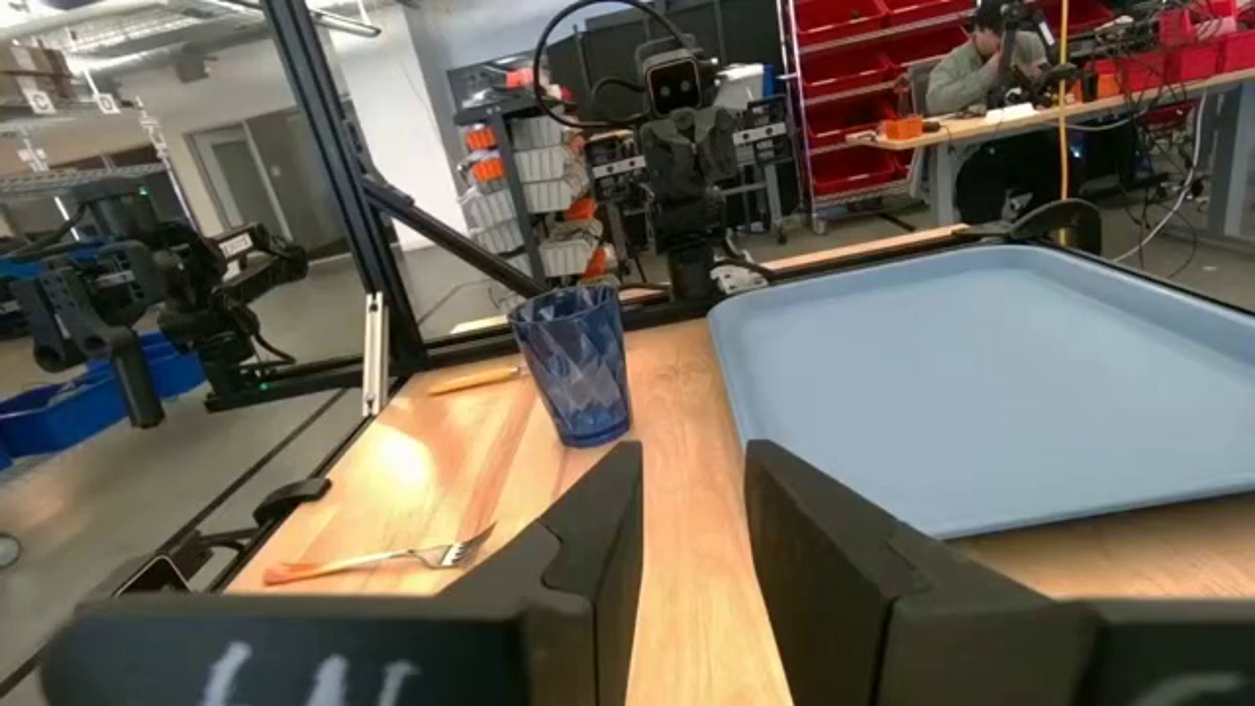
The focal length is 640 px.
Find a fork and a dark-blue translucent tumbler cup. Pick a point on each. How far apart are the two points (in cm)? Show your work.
Fork: at (451, 555), depth ≈ 39.9 cm
Dark-blue translucent tumbler cup: at (569, 324), depth ≈ 45.6 cm
Gap across the image ≈ 16.4 cm
Depth gap = 45.6 − 39.9 = 5.7 cm
Distance = √(gap across the image² + depth gap²) = √(16.4² + 5.7²) = 17.4 cm
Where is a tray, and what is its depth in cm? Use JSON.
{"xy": [1008, 385], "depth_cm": 45.0}
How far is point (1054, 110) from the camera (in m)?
2.321
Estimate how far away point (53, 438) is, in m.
2.967
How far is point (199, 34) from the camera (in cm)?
395.9
